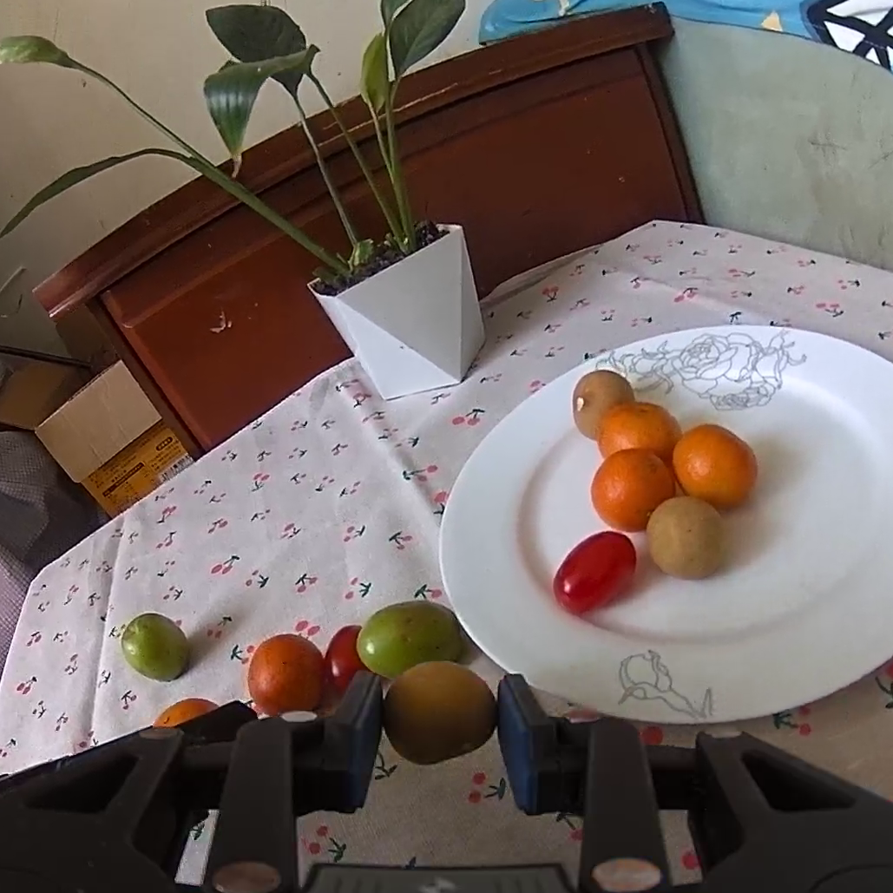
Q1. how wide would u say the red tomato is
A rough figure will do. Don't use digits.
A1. Thirty-one millimetres.

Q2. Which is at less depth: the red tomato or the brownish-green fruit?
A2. The brownish-green fruit.

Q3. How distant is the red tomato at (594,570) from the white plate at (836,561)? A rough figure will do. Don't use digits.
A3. Eighty millimetres.

